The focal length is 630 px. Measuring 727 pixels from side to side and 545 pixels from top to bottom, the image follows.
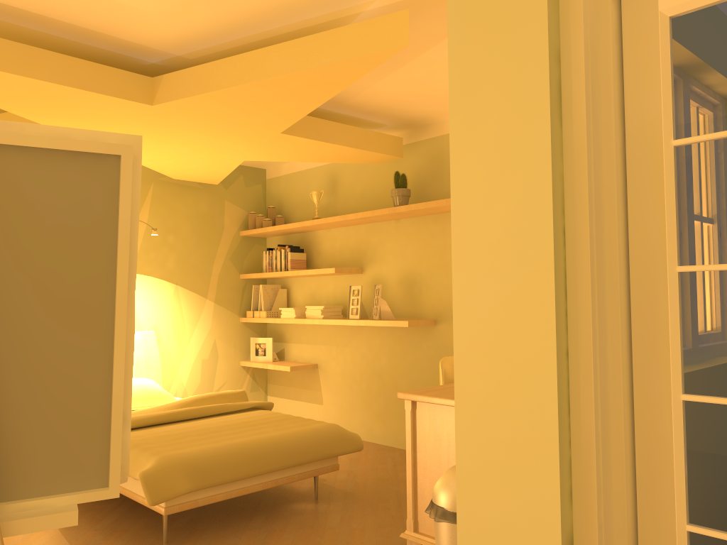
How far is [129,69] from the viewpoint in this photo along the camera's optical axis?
11.3ft

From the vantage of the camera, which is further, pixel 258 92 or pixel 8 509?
pixel 258 92

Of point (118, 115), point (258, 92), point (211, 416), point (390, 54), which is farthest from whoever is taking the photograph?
point (211, 416)

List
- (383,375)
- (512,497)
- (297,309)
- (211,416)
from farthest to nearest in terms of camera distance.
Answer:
(297,309) → (383,375) → (211,416) → (512,497)

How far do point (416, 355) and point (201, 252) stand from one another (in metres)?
2.19

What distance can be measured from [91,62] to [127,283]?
91.2 inches

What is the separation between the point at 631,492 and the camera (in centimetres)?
169

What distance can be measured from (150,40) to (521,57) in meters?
2.05

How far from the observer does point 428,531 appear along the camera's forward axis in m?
2.66

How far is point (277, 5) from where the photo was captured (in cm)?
272

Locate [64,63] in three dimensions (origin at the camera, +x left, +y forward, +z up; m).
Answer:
(1.41, 2.98, 0.99)

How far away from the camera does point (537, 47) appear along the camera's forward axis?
172 cm

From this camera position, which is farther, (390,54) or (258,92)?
(258,92)

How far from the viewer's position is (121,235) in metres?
1.18

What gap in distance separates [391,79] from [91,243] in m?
2.78

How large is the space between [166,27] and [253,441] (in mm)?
2032

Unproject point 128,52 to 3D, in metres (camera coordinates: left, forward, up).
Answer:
(1.20, 3.22, 1.12)

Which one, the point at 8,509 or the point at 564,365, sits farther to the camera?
the point at 564,365

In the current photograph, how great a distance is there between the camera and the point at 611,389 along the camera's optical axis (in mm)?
1698

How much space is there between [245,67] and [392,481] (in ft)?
8.37

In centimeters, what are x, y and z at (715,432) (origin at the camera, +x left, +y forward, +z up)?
(-88, 156, -40)

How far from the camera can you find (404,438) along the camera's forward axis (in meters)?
4.72

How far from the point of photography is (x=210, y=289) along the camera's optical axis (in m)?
5.61
